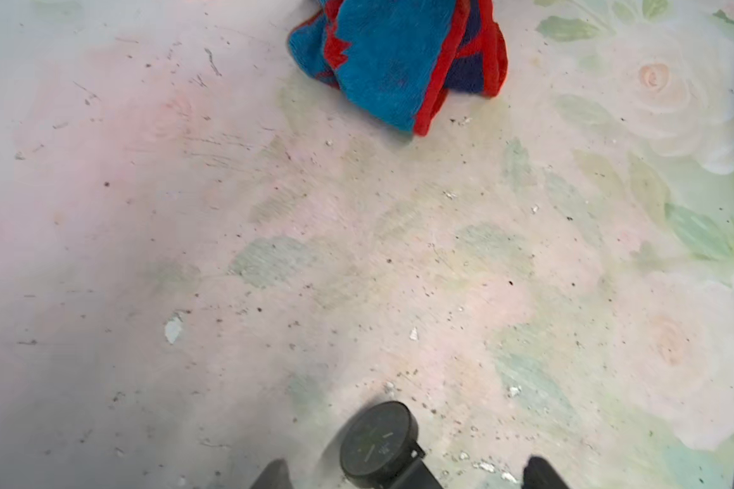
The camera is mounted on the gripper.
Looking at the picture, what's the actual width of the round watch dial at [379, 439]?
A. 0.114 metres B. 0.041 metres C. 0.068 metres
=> B
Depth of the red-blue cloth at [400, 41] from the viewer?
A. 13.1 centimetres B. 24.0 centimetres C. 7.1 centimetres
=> B
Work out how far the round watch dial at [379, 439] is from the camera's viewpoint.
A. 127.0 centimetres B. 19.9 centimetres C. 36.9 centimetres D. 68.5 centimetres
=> B
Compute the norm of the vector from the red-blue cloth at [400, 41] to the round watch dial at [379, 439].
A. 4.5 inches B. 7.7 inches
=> B
